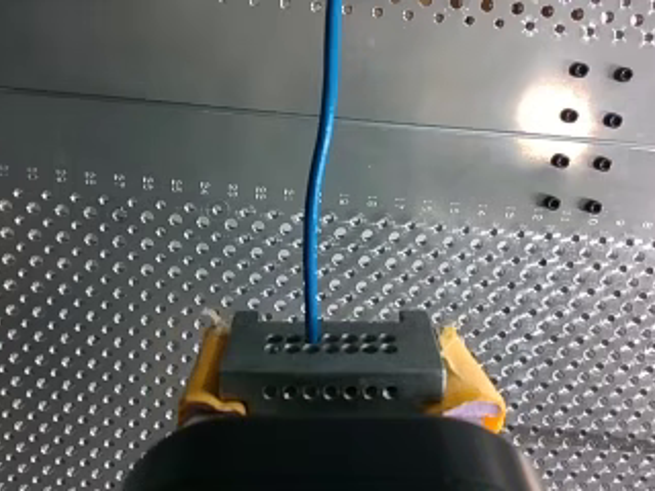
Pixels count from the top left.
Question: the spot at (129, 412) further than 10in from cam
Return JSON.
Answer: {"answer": true}

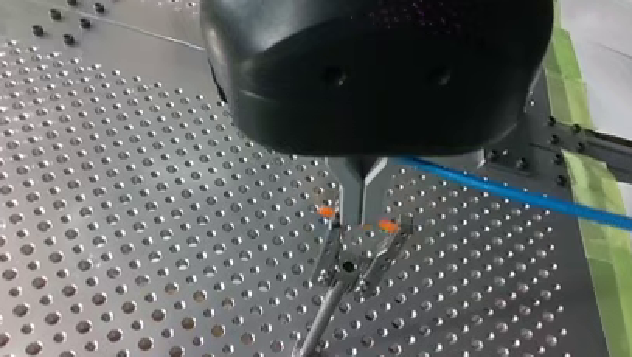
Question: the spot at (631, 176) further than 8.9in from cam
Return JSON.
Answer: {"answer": true}

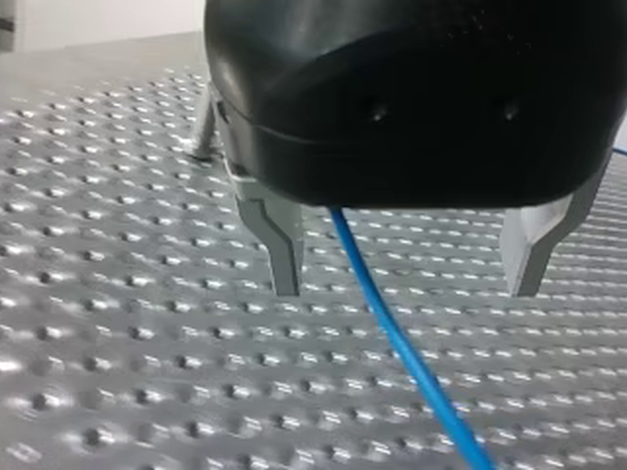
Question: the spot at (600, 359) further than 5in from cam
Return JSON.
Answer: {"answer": true}

